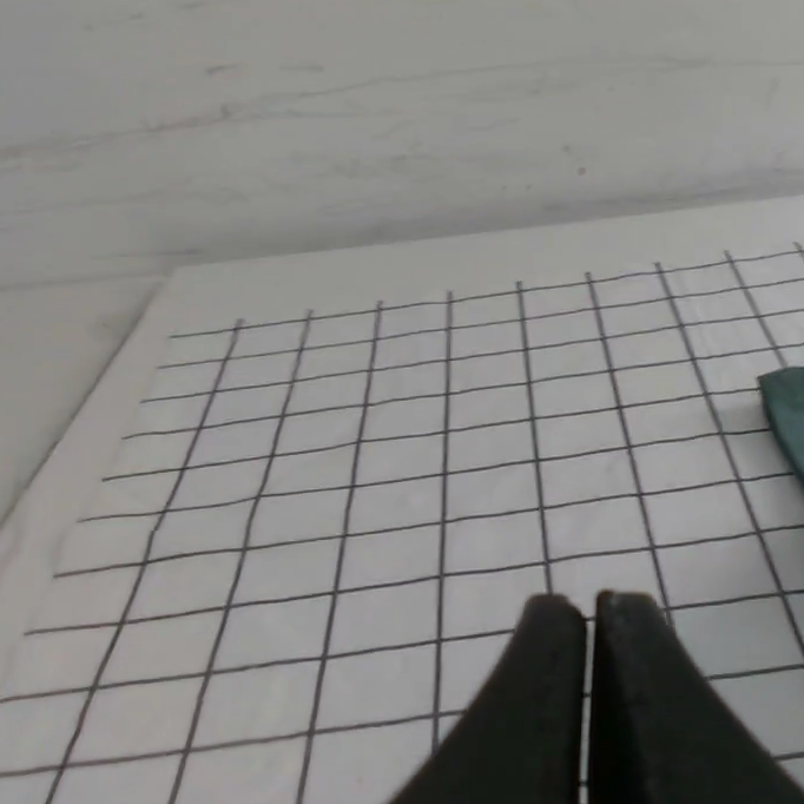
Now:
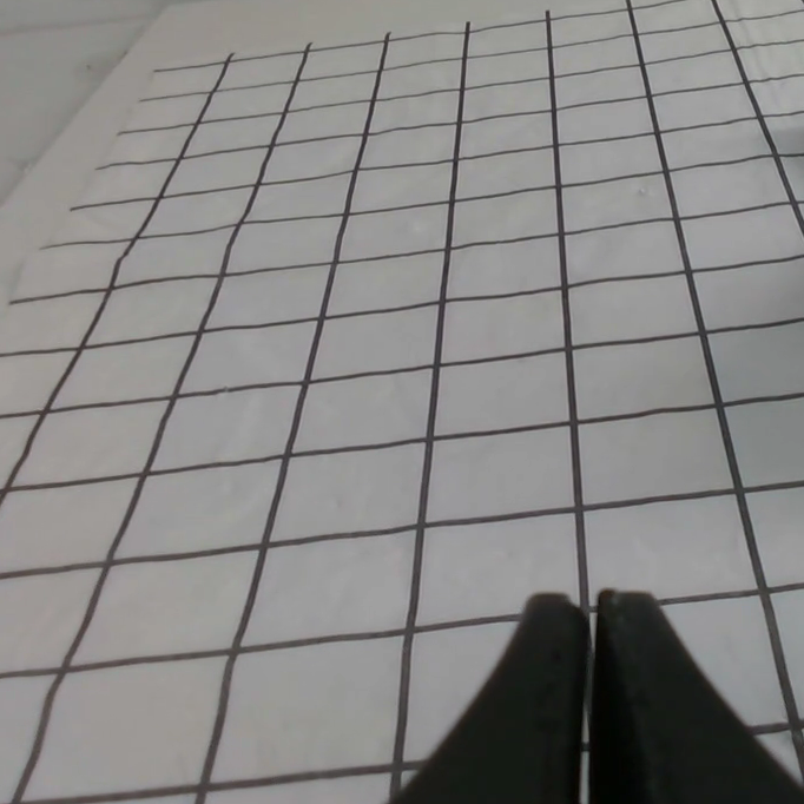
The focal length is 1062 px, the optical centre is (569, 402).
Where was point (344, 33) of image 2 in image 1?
[341, 301]
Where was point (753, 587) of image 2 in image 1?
out of view
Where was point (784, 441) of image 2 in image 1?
hidden
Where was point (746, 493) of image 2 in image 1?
hidden
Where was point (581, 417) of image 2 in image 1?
hidden
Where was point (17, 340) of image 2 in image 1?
[61, 614]
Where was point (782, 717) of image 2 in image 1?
out of view
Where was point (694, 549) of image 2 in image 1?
out of view
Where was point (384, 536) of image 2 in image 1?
out of view
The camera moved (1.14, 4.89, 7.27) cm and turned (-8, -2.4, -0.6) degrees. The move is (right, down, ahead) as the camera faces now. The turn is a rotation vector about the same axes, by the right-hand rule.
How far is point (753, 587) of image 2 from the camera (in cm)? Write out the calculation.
Match in image 1: out of view, so can't triangulate
Estimated depth ≈ 28.8 cm
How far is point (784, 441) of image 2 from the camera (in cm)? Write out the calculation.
Match in image 1: hidden, so can't triangulate
Estimated depth ≈ 32.9 cm
